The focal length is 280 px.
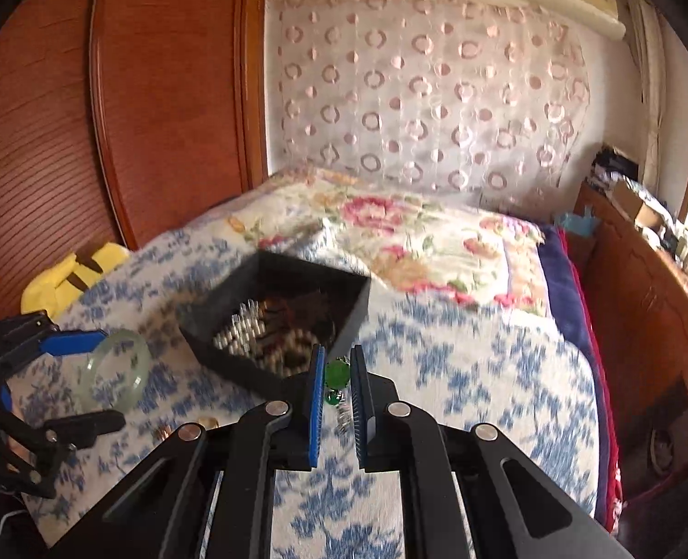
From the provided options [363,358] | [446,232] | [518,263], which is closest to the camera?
[363,358]

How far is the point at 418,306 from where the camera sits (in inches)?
12.13

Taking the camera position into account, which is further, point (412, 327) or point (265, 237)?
point (265, 237)

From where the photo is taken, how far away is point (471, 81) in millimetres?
1360

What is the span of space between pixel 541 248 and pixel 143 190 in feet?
5.15

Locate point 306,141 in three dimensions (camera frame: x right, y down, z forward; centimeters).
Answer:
(-29.2, -109.3, 203.5)

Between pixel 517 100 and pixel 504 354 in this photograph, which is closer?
pixel 504 354

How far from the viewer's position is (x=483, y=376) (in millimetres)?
236

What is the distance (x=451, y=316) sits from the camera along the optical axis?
0.975ft

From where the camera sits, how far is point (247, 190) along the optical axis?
134.1 centimetres

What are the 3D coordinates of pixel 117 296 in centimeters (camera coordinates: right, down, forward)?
(-31.6, 2.3, 30.0)

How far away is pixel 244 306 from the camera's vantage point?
0.28 metres

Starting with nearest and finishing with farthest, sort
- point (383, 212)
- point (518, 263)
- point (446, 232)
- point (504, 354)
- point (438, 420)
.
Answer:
point (438, 420) < point (504, 354) < point (518, 263) < point (446, 232) < point (383, 212)

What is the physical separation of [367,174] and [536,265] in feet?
4.83

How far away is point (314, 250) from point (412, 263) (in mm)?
300

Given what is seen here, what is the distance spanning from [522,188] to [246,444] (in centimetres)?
212.0

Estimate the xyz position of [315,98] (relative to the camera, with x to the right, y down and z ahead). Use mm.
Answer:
(-205, -1359, 1798)

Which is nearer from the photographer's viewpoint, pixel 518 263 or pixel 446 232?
pixel 518 263

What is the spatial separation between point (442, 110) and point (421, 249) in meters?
1.27

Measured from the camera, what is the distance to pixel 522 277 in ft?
2.73

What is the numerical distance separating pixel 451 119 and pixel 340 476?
200.1 cm

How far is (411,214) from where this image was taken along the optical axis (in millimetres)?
1142

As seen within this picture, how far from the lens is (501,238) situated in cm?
102.6
